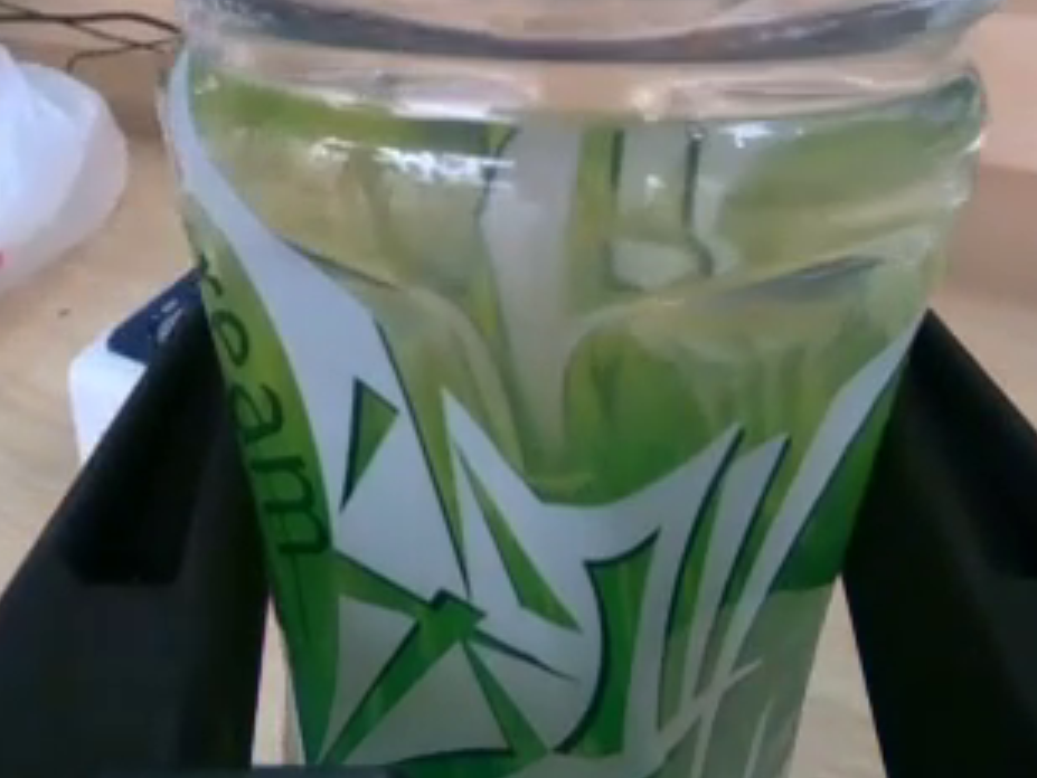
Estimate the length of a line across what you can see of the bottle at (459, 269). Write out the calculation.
Real size ≈ 5.5 cm
Edges: (203, 269), (931, 269)
Size in pixels = 931 - 203 = 728 px
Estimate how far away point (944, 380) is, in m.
0.098
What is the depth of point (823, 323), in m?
0.078
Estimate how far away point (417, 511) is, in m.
0.082
